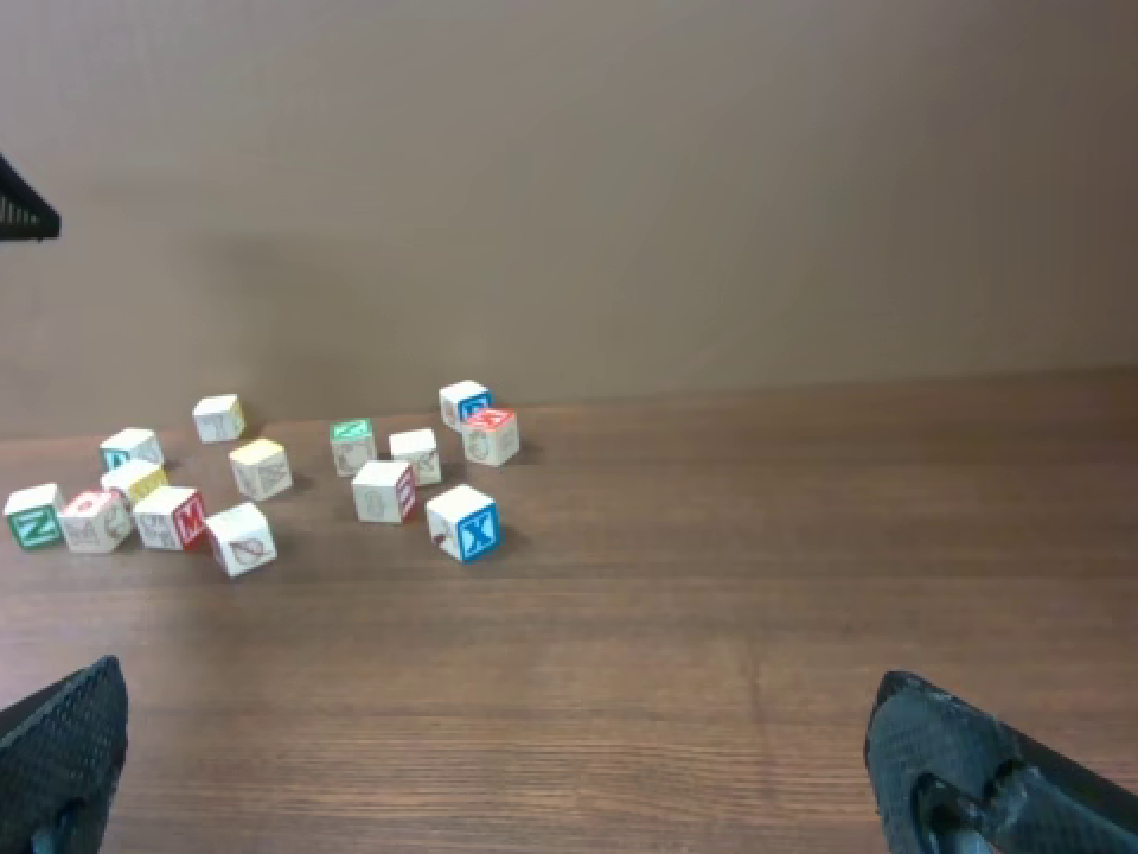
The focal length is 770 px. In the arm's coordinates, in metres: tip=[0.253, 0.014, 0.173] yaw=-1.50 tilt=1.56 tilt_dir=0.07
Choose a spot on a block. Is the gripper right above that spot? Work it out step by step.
Block: at (461, 511)
Going straight down, the gripper lands: below the image
Gap right in the image ≈ -0.041 m
Gap up in the image ≈ 0.312 m
Image right, in the arm's axes = (cos(yaw), sin(yaw)) = (cos(-1.50), sin(-1.50)) = (0.071, -0.997)
Image up, in the arm's axes = (-sin(yaw), cos(yaw)) = (0.997, 0.071)
Move = gap right · image right + gap up · image up = -0.041 · (0.071, -0.997) + 0.312 · (0.997, 0.071) = (0.308, 0.063) m
Target = tip + move = (0.253, 0.014) + (0.308, 0.063) = (0.561, 0.077) m
Length of the move = √(0.308² + 0.063²) = 0.314 m
Lined up (within 0.02 m)? 0.314 ≥ 0.02, so no
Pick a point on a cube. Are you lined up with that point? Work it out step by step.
Cube: at (387, 478)
Going straight down, the gripper lands: below the image
Gap right in the image ≈ -0.092 m
Gap up in the image ≈ 0.363 m
Image right, in the arm's axes = (cos(yaw), sin(yaw)) = (cos(-1.50), sin(-1.50)) = (0.071, -0.997)
Image up, in the arm's axes = (-sin(yaw), cos(yaw)) = (0.997, 0.071)
Move = gap right · image right + gap up · image up = -0.092 · (0.071, -0.997) + 0.363 · (0.997, 0.071) = (0.355, 0.117) m
Target = tip + move = (0.253, 0.014) + (0.355, 0.117) = (0.608, 0.131) m
Length of the move = √(0.355² + 0.117²) = 0.374 m
Lined up (within 0.02 m)? 0.374 ≥ 0.02, so no
